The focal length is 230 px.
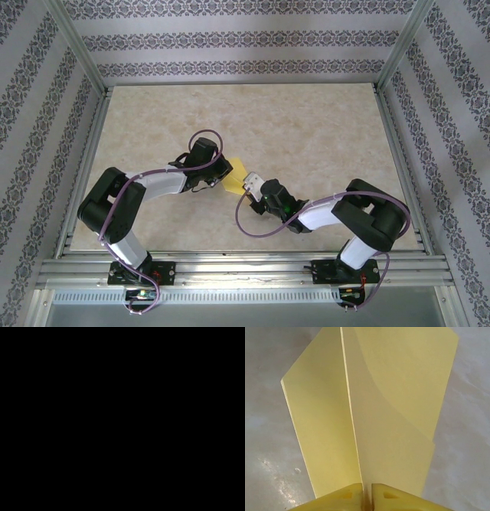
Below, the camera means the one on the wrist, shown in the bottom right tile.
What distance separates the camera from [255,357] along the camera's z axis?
0.14 meters

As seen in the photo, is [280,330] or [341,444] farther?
[280,330]

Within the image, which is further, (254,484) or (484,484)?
(484,484)

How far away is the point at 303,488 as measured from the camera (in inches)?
4.51

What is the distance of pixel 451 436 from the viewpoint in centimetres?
14.2

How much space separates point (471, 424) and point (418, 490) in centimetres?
5.9

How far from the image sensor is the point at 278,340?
15.2cm

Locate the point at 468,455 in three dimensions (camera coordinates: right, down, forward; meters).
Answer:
(0.060, 0.021, 0.138)

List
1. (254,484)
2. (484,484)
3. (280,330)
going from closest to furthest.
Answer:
(254,484) → (484,484) → (280,330)

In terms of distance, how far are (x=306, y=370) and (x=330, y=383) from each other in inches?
0.73

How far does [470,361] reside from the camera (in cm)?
17.3

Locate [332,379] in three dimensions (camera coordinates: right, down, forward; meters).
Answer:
(-0.021, -0.023, 0.137)

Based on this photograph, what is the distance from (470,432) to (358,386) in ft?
0.26

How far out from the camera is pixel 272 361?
0.470ft

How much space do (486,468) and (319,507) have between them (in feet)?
0.35

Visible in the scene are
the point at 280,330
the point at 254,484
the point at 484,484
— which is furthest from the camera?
the point at 280,330

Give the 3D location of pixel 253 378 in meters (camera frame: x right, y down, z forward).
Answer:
(-0.067, -0.024, 0.136)

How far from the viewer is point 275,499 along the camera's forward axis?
110 millimetres

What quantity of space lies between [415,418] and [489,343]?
0.11 meters

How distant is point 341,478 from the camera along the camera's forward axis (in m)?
0.12

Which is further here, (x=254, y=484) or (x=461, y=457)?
(x=461, y=457)

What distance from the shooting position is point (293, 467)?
118mm
